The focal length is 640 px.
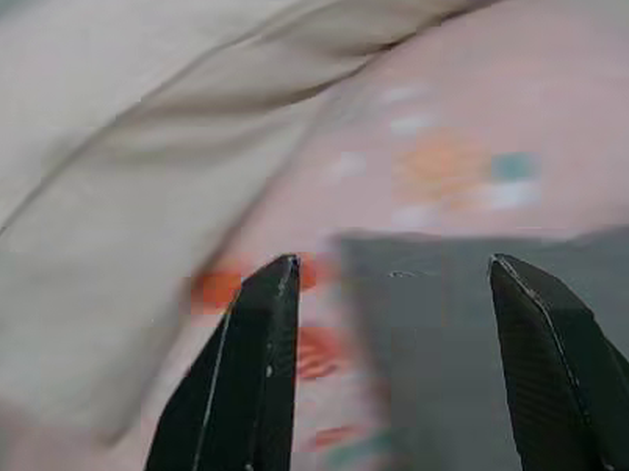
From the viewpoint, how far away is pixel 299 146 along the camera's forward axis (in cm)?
42.0

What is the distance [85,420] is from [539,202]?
0.283 meters

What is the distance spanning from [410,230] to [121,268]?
166 millimetres

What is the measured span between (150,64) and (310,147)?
0.118 meters

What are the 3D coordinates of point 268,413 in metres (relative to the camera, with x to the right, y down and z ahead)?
(-0.006, 0.022, 0.081)

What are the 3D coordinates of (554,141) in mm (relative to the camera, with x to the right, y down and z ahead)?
(159, -62, 407)

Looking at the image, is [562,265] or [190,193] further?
[190,193]

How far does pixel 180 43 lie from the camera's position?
0.364m

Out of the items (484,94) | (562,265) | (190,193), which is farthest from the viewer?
(484,94)

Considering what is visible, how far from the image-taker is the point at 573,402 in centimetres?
7.6

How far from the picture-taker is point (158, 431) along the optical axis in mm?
76

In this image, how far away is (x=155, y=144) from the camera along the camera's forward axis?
0.361 m

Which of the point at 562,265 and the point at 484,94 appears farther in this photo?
the point at 484,94

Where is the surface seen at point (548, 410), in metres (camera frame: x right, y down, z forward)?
(0.031, 0.023, 0.084)

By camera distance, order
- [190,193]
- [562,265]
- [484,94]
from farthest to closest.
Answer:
1. [484,94]
2. [190,193]
3. [562,265]

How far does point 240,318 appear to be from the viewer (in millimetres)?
91

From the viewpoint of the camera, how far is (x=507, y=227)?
37.6 centimetres

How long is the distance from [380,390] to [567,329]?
0.703 feet

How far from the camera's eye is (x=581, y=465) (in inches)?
2.90

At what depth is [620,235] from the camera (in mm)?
318

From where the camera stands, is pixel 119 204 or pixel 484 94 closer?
pixel 119 204

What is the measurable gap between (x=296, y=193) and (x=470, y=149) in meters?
0.117

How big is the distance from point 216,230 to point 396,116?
151mm
